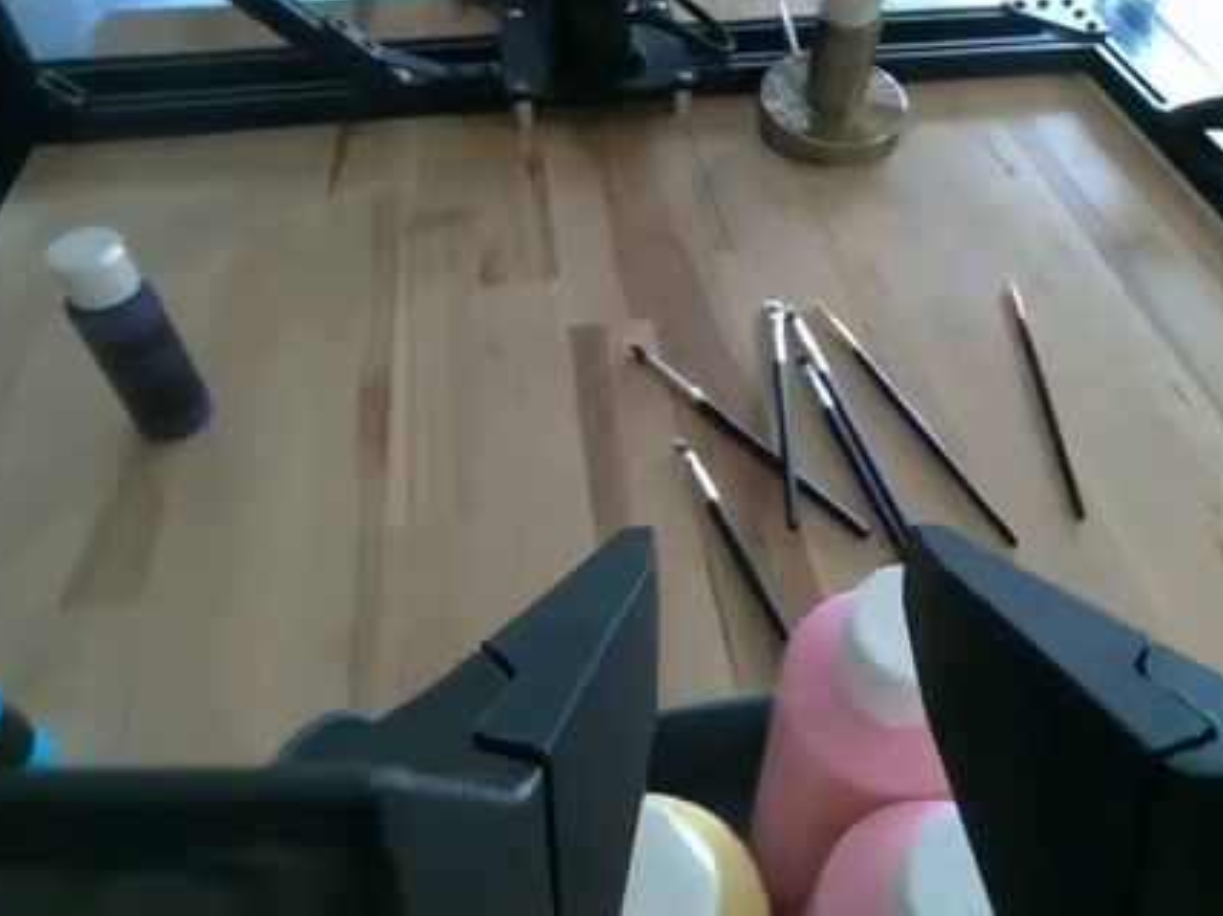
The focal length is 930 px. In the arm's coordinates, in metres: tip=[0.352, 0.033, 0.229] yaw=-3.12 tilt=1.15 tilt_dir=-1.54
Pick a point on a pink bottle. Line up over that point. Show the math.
Pink bottle: at (848, 759)
Going straight down, the gripper lands at: (771, 857)
Offset right in the image: about 0.016 m
Offset up in the image: about 0.020 m
Image right, in the arm's axes = (cos(yaw), sin(yaw)) = (cos(-3.12), sin(-3.12)) = (-1.000, -0.022)
Image up, in the arm's axes = (-sin(yaw), cos(yaw)) = (0.022, -1.000)
Move = offset right * image right + offset up * image up = 0.016 * (-1.000, -0.022) + 0.020 * (0.022, -1.000) = (-0.016, -0.020) m
Goal = tip + move = (0.352, 0.033) + (-0.016, -0.020) = (0.336, 0.013) m
Length of the move = sqrt((-0.016)^2 + (-0.020)^2) = 0.026 m
Lined up before moving (within 0.02 m)? 0.026 >= 0.02, so no
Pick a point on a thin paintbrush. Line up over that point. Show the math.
Thin paintbrush: at (859, 354)
Going straight down, the gripper lands at: (771, 857)
Offset right in the image: about 0.061 m
Offset up in the image: about 0.288 m
Image right, in the arm's axes = (cos(yaw), sin(yaw)) = (cos(-3.12), sin(-3.12)) = (-1.000, -0.022)
Image up, in the arm's axes = (-sin(yaw), cos(yaw)) = (0.022, -1.000)
Move = offset right * image right + offset up * image up = 0.061 * (-1.000, -0.022) + 0.288 * (0.022, -1.000) = (-0.055, -0.289) m
Goal = tip + move = (0.352, 0.033) + (-0.055, -0.289) = (0.297, -0.256) m
Length of the move = sqrt((-0.055)^2 + (-0.289)^2) = 0.294 m
Lined up before moving (within 0.02 m)? 0.294 >= 0.02, so no
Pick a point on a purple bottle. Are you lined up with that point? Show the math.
Purple bottle: at (113, 308)
Going straight down, the gripper lands at: (771, 857)
Offset right in the image: about -0.253 m
Offset up in the image: about 0.224 m
Image right, in the arm's axes = (cos(yaw), sin(yaw)) = (cos(-3.12), sin(-3.12)) = (-1.000, -0.022)
Image up, in the arm's axes = (-sin(yaw), cos(yaw)) = (0.022, -1.000)
Move = offset right * image right + offset up * image up = -0.253 * (-1.000, -0.022) + 0.224 * (0.022, -1.000) = (0.258, -0.218) m
Goal = tip + move = (0.352, 0.033) + (0.258, -0.218) = (0.610, -0.185) m
Length of the move = sqrt(0.258^2 + (-0.218)^2) = 0.338 m
Lined up (within 0.02 m)? 0.338 >= 0.02, so no
